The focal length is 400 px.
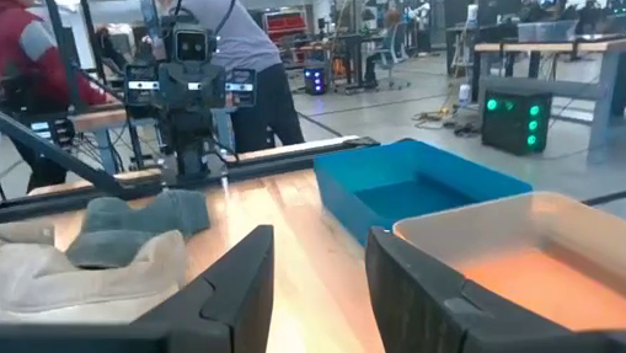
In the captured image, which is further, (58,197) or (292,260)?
(58,197)

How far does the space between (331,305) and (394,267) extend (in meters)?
0.316

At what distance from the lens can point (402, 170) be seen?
667 mm

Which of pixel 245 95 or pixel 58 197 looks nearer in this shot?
pixel 245 95

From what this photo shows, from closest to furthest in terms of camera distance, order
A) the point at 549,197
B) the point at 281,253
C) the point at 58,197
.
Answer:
the point at 549,197 < the point at 281,253 < the point at 58,197

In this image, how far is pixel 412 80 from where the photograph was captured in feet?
17.692

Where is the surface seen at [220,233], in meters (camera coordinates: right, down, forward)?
(-0.130, 0.079, 0.551)

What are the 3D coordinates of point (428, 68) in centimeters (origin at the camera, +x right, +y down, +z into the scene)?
(149.3, -140.6, 534.1)

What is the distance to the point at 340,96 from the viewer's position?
5225 millimetres

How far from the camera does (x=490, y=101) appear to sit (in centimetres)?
352.7

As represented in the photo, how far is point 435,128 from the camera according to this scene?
4.113 metres

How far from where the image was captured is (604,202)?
248.1cm

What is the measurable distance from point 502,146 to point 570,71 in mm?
733

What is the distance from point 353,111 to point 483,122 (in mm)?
1537

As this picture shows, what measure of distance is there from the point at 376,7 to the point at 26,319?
210.63 inches

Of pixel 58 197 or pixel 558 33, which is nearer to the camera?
pixel 58 197

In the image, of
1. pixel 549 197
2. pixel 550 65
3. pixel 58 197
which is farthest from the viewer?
pixel 550 65

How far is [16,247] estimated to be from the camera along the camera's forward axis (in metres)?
0.352

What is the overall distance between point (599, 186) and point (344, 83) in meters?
3.276

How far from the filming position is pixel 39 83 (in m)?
1.811

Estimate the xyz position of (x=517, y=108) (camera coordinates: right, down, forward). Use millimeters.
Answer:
(1635, -542, 3334)

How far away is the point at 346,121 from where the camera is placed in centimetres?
435.0

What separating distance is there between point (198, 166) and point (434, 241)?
1.546ft
